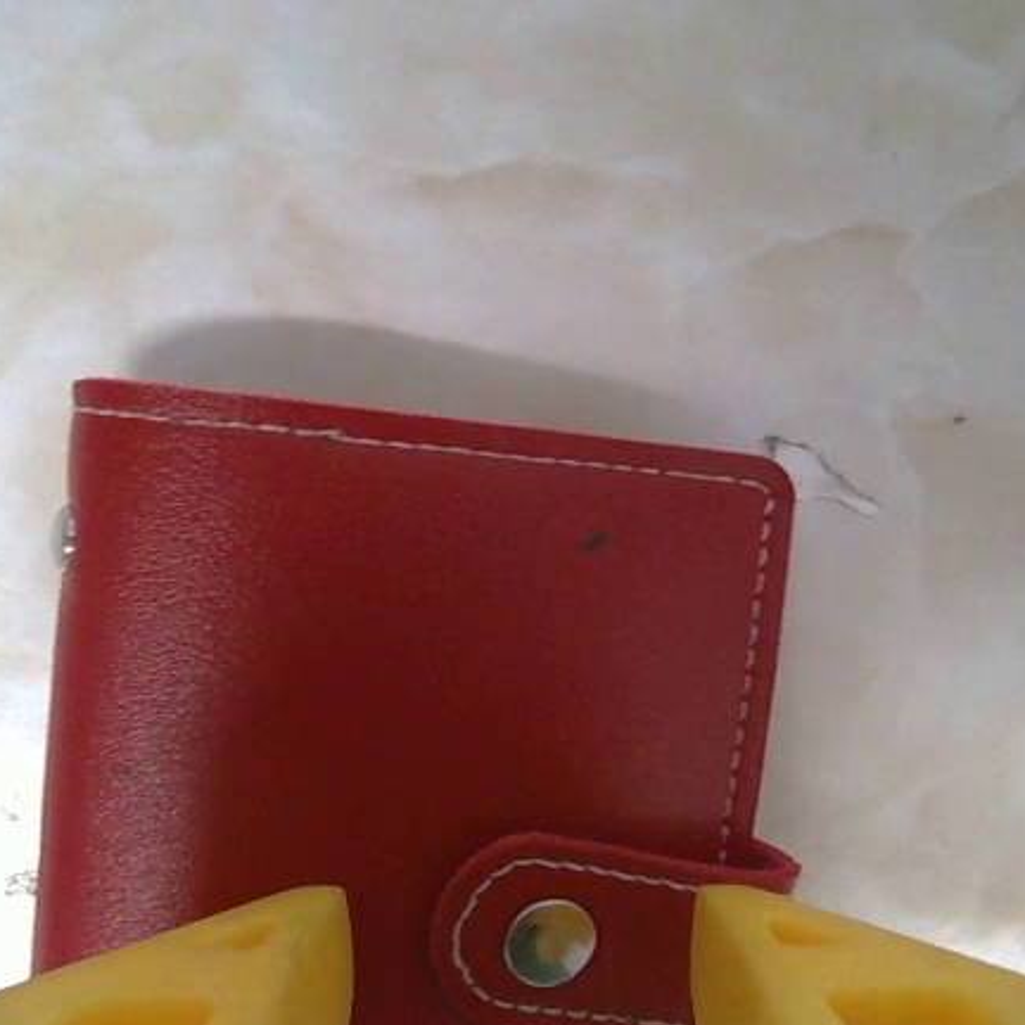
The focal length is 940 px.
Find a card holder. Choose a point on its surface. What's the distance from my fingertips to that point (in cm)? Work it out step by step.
Where the fingertips would meet: pixel (523, 932), depth ≈ 9.3 cm
Card holder: pixel (399, 689), depth ≈ 9.3 cm
Ahead = object depth - fingertip depth = 9.3 - 9.3 = 0.0 cm
Right of the fingertips ≈ -1.2 cm
Down from the fingertips ≈ -2.4 cm
Straight-line distance = √(ahead² + right² + down²) = √(0.0² + (-1.2)² + (-2.4)²) = 2.7 cm
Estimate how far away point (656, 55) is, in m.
0.105
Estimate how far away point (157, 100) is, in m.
0.100
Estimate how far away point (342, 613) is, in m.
0.091
